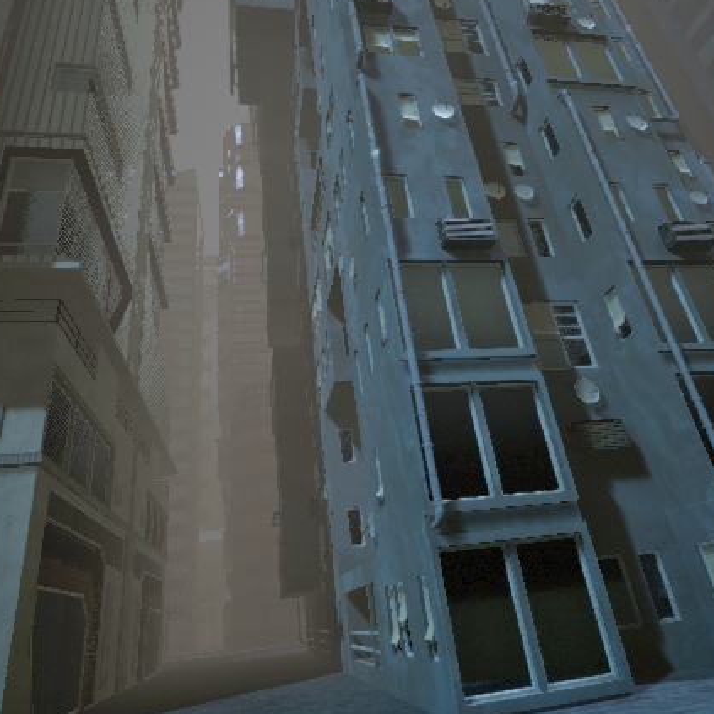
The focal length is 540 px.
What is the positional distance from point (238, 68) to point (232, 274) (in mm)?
46138

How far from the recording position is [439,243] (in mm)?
12433

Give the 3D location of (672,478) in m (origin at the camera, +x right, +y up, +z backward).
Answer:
(6.85, -2.62, -11.85)

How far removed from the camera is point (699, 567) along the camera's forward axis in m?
11.3

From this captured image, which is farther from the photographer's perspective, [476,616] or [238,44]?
[238,44]

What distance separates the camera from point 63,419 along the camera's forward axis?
655 inches

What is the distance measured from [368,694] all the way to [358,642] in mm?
4849

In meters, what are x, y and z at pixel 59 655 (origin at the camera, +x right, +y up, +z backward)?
(-8.39, -8.42, -15.53)

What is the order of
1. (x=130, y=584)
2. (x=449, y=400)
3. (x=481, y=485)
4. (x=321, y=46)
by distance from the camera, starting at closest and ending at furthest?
(x=481, y=485) → (x=449, y=400) → (x=321, y=46) → (x=130, y=584)

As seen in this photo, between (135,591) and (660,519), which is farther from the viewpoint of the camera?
(135,591)

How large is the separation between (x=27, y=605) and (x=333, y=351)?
1115cm

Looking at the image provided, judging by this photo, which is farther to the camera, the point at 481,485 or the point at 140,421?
the point at 140,421

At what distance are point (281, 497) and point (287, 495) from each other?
1.46ft

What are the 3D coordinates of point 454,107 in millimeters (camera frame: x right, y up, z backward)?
(2706, 6910, -14681)

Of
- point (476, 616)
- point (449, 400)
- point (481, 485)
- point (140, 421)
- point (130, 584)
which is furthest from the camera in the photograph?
point (140, 421)

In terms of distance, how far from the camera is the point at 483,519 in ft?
32.1

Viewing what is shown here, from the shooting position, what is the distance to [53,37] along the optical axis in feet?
68.6

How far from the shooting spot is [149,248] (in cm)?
3336

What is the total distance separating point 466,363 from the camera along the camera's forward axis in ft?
36.5

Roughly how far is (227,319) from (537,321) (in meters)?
63.4

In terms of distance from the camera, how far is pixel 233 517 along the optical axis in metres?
58.0

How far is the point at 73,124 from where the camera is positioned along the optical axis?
19177mm

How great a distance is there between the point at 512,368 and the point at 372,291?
147 inches
